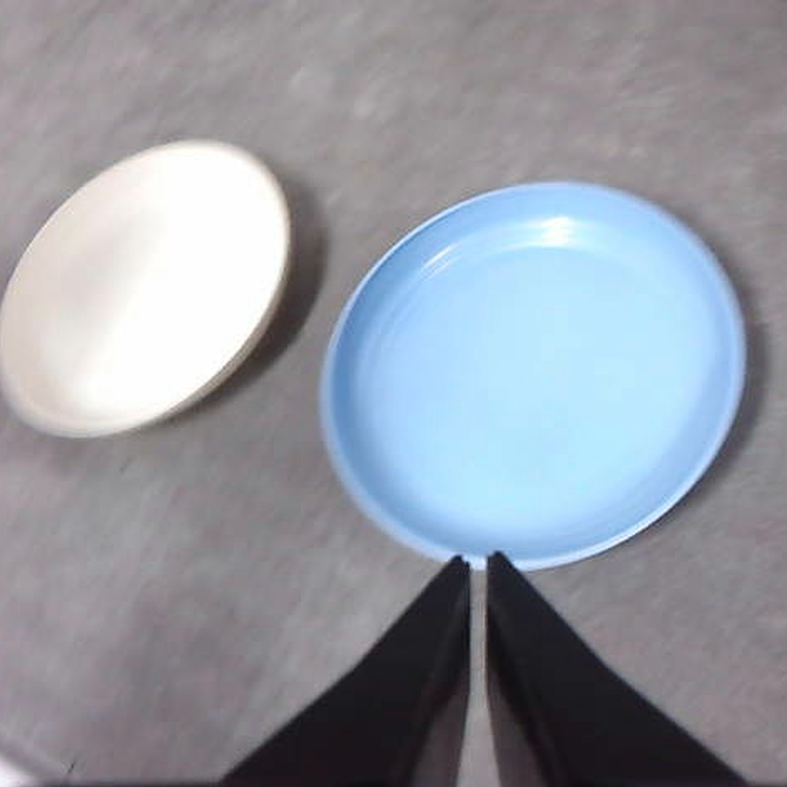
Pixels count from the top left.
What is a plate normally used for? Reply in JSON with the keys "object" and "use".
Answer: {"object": "plate", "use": "holding and serving food"}
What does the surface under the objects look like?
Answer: It is a plain grey surface with a slightly mottled look.
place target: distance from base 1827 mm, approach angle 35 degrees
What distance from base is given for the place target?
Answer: 1827 mm
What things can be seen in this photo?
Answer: There is a round blue plate, a white or cream dish, and the two dark fingers of a gripper.
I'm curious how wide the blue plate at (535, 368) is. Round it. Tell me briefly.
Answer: 20 cm or so.
